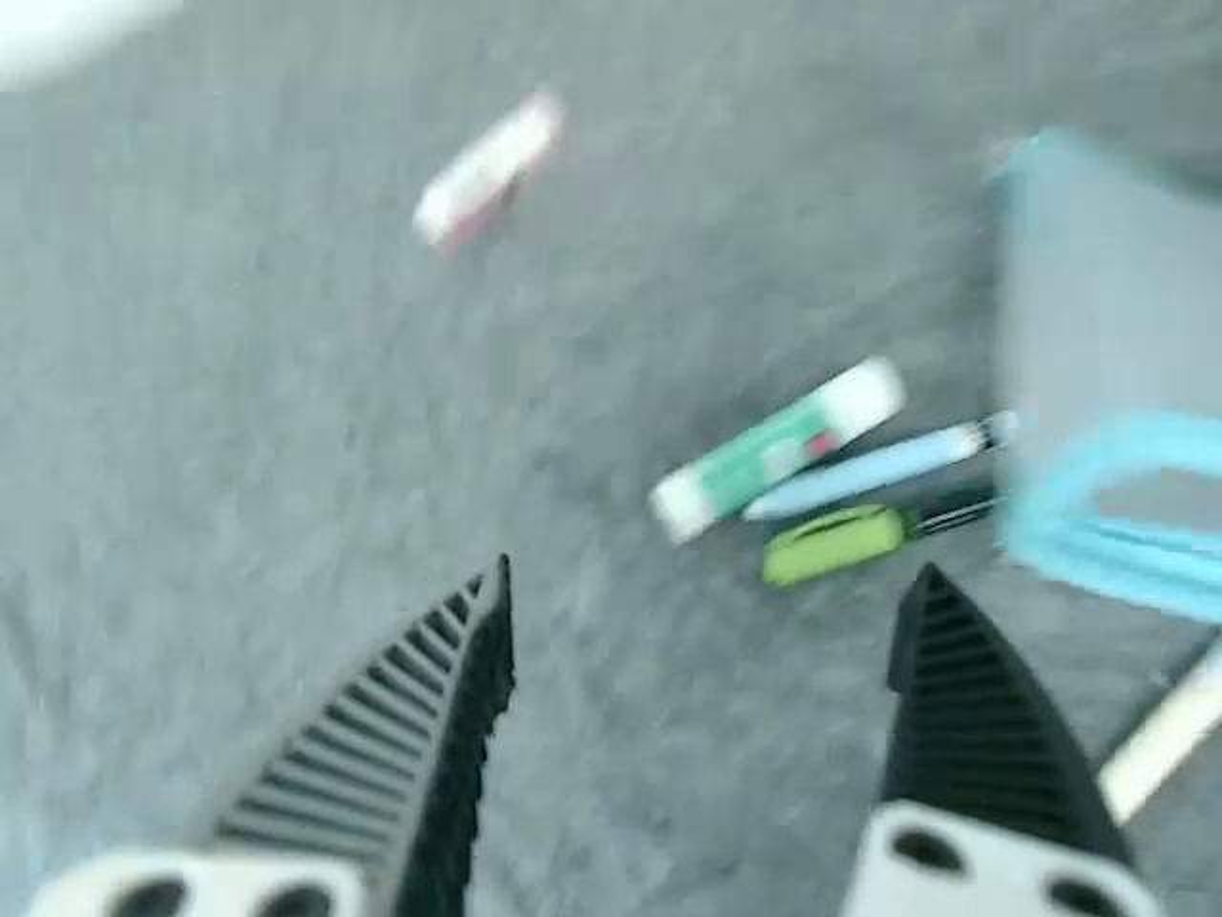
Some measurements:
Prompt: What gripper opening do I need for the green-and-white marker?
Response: about 0.019 m

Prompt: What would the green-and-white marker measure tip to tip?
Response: about 0.087 m

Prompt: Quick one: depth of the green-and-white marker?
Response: about 0.269 m

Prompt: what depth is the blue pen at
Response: about 0.262 m

